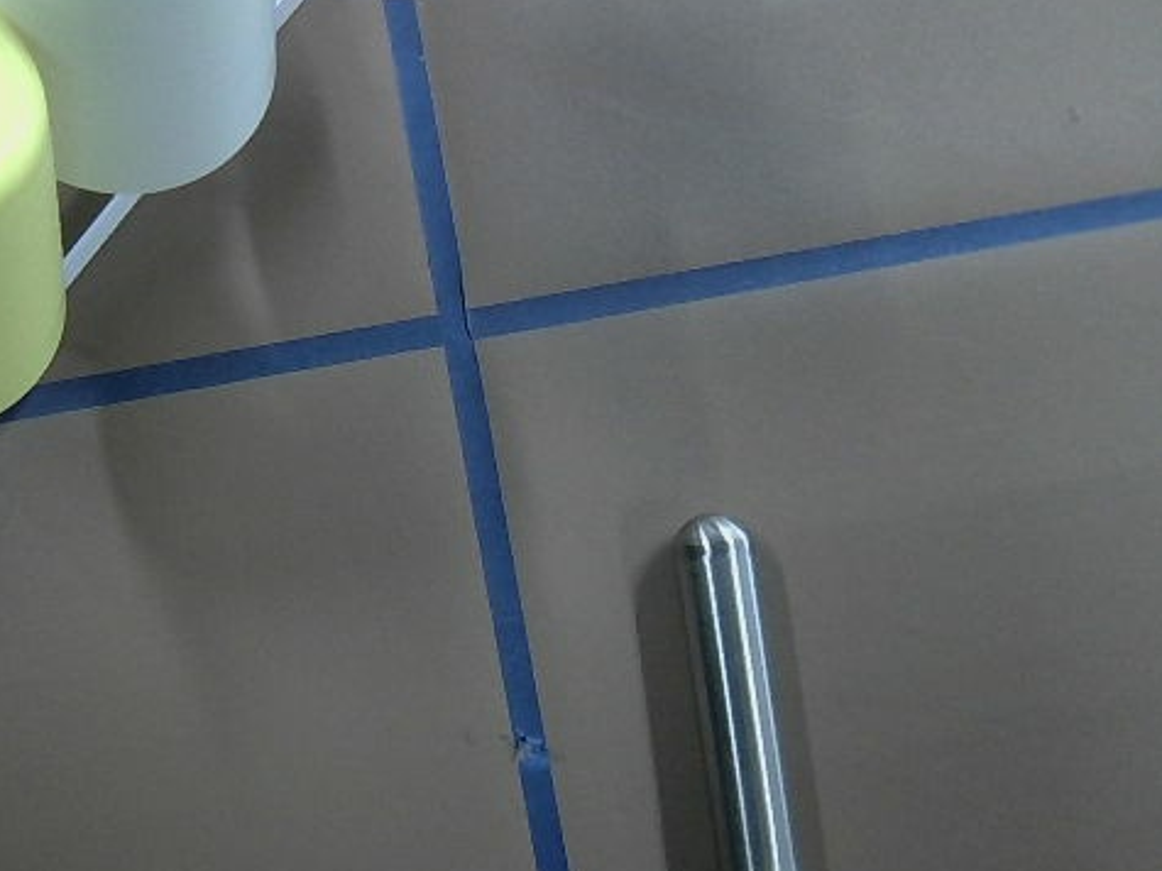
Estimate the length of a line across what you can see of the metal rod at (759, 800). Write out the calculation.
Real size ≈ 1.9 cm
Edge pixels: (722, 806), (787, 796)
Apparent size = √((787 − 722)² + (806 − 796)²) = 66 px
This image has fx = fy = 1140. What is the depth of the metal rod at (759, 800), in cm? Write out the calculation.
Distance from the camera = focal length × real size / apparent size = 1140 × 1.9 / 66 = 32.8 cm
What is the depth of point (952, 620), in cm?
35.7
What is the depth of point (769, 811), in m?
0.34
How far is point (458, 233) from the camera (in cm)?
35.2
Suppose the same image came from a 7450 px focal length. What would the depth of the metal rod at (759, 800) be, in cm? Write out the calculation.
Distance from the camera = focal length × real size / apparent size = 7450 × 1.9 / 66 = 214.5 cm
